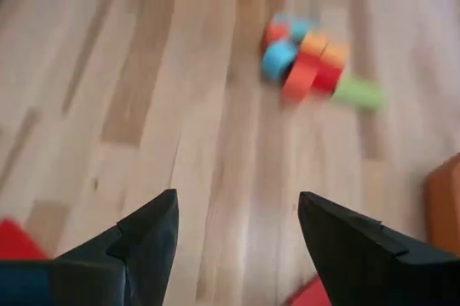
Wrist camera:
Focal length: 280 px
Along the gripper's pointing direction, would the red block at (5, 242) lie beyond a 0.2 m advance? No
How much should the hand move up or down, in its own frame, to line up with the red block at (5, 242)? Down by 0.114 m
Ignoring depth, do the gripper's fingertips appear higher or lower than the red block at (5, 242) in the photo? Higher
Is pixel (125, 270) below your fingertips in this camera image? Yes
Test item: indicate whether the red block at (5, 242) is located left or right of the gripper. Left
